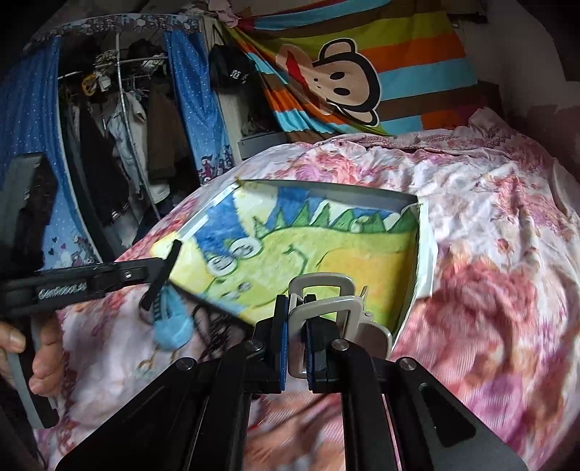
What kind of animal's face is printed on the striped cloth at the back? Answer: It looks like a cartoon monkey's face.
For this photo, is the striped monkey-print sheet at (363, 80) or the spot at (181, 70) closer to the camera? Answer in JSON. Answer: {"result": "spot at (181, 70)"}
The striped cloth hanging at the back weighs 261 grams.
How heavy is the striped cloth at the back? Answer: 261 grams
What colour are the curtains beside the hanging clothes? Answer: The curtains are blue.
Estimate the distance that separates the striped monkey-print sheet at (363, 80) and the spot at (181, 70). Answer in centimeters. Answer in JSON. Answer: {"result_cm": 112.5}
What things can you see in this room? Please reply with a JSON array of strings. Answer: ["floral sheet", "shallow box or tray with a cartoon print", "striped cloth with a cartoon face", "curtains", "hanging clothes", "black gripper parts", "hand"]
